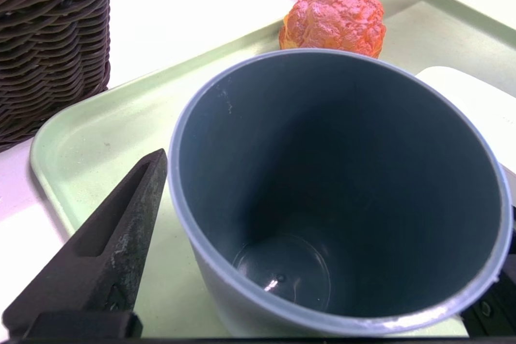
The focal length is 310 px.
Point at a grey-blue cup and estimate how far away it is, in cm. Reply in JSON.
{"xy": [337, 182], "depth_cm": 12.0}
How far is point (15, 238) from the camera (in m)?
0.160
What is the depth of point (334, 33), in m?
0.199
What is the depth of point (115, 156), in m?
0.189
